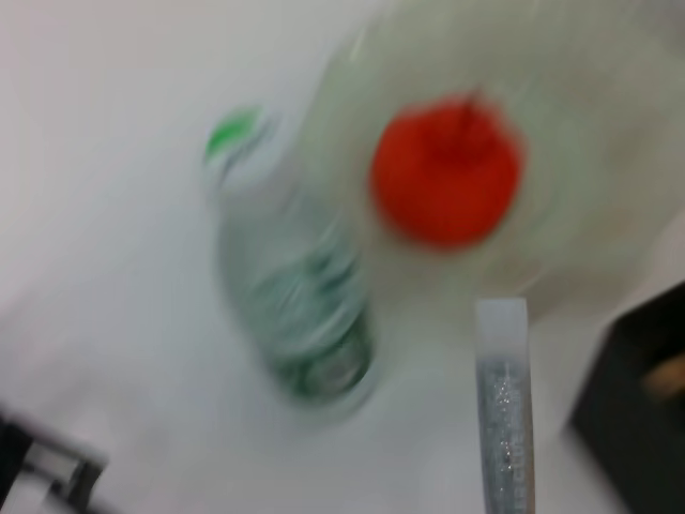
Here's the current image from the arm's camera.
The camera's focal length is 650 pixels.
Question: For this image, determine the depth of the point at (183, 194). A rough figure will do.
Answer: 0.46 metres

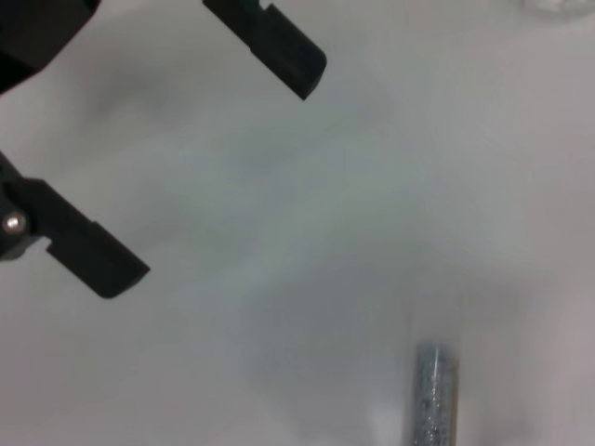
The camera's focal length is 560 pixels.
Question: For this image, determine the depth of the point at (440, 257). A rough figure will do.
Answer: 0.20 metres

